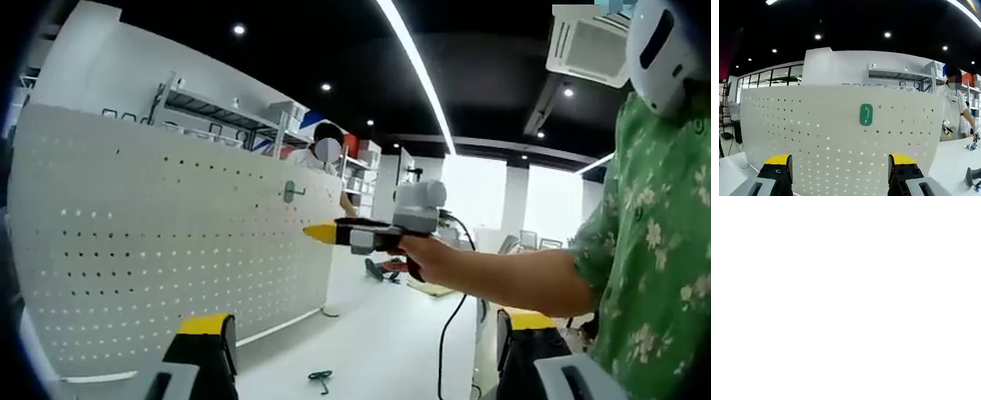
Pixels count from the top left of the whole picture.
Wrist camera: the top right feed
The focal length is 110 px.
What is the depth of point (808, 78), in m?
2.658
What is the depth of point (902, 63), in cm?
235.3
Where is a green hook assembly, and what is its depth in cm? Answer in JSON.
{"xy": [866, 114], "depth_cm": 21.5}
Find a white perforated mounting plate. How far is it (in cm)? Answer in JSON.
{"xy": [819, 148], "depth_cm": 24.1}
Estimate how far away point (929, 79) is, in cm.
187.6
